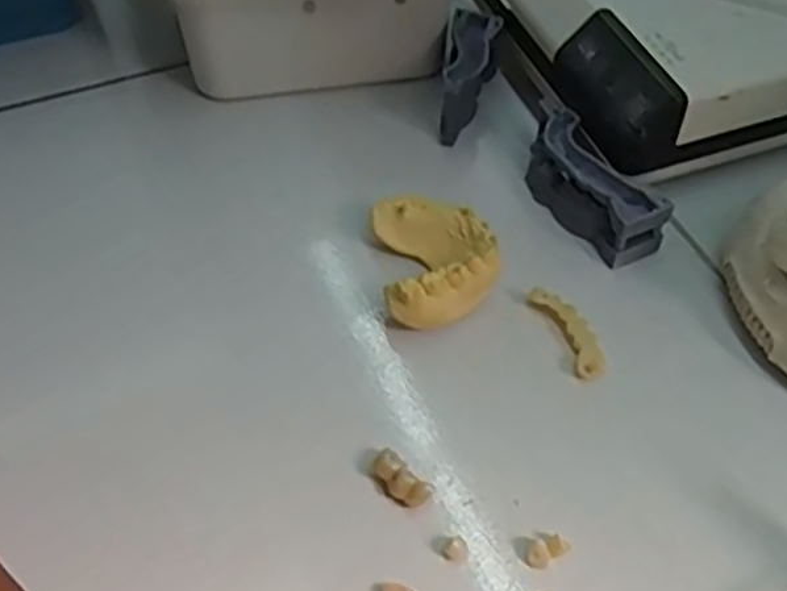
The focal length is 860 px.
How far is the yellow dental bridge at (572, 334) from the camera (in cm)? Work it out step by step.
Endpoints: (536, 289), (596, 378)
Actual span ≈ 4.8 cm
Apparent span = √((596 − 536)² + (378 − 289)²) = 107 px
Depth = focal length × actual span / apparent span = 860 × 4.8 / 107 = 38.6 cm
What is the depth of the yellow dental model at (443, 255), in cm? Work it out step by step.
Endpoints: (430, 198), (430, 330)
Actual span ≈ 6.0 cm
Apparent span = 330 − 198 = 132 px
Depth = focal length × actual span / apparent span = 860 × 6.0 / 132 = 39.1 cm
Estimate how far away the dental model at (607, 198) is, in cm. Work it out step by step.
Endpoints: (535, 138), (656, 251)
Actual span ≈ 8.1 cm
Apparent span = √((656 − 535)² + (251 − 138)²) = 166 px
Depth = focal length × actual span / apparent span = 860 × 8.1 / 166 = 42.0 cm
